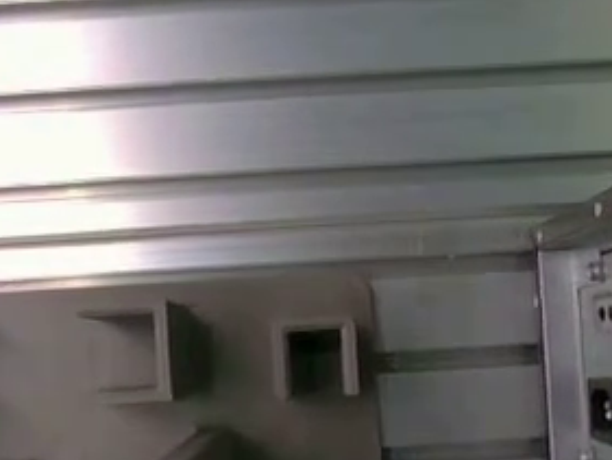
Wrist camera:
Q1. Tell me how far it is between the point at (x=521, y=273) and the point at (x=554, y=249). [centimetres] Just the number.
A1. 1.8

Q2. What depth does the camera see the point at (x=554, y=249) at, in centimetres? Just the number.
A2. 35.8

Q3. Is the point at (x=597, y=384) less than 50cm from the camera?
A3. Yes

